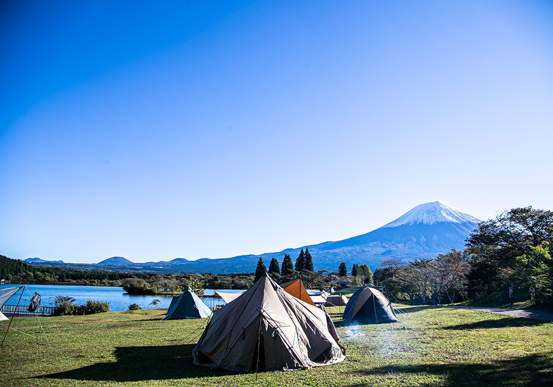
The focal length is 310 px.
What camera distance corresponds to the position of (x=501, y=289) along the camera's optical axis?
30.8m

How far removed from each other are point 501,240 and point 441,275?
24.1 feet

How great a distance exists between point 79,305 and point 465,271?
1468 inches

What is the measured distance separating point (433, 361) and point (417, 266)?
34112mm

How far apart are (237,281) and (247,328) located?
190 ft

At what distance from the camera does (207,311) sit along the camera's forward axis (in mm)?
22078

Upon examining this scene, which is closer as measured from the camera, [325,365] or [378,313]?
[325,365]

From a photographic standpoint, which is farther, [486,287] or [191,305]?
[486,287]

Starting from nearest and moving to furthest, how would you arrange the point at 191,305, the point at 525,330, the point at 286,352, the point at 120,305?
the point at 286,352 → the point at 525,330 → the point at 191,305 → the point at 120,305

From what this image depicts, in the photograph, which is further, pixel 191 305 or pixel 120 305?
pixel 120 305

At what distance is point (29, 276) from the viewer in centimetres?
5375

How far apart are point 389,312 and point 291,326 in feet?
35.1

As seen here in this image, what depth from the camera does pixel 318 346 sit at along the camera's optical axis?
9.09m

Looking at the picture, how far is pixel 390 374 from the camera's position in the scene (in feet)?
25.2

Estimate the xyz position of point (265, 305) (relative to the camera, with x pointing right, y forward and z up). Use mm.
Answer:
(-308, 9062, -3264)

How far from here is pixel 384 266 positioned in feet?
230

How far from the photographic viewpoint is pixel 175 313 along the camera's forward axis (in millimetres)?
20562

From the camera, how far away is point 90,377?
7.58 meters

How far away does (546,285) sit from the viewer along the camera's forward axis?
19.5 metres

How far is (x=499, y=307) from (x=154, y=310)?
27441mm

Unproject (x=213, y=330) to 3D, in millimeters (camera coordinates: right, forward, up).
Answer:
(-1939, 9594, -4246)

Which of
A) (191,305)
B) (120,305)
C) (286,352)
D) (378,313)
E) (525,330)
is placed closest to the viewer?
(286,352)

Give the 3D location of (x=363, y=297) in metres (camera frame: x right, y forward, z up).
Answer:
(4.93, 17.53, -5.88)
